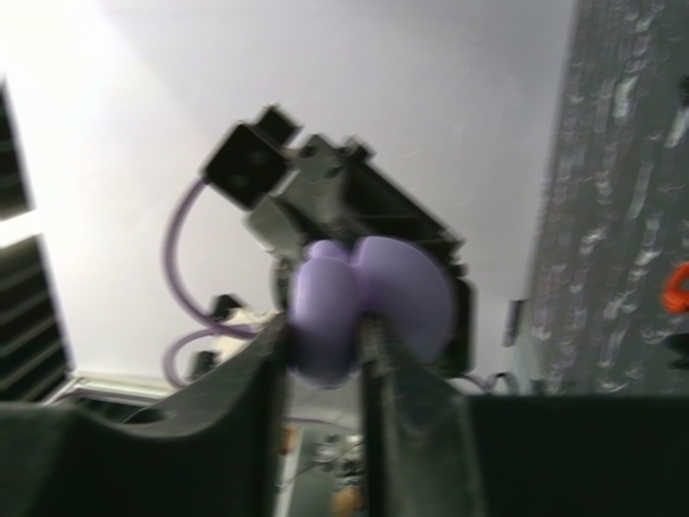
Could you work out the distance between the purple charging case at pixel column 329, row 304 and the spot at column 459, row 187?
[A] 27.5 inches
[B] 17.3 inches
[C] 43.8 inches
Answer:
A
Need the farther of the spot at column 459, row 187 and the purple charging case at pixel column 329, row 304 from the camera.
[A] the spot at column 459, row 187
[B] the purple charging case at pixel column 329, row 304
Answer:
A
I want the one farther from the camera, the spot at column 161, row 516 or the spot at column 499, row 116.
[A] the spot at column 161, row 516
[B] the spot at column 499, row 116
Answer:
B
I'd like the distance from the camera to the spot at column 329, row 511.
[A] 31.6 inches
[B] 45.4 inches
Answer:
B
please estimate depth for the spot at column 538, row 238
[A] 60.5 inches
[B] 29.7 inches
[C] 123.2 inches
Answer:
B
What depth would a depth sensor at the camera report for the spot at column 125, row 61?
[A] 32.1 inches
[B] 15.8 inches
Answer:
A
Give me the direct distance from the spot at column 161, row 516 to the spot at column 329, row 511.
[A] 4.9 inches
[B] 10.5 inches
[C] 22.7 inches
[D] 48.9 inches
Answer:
D
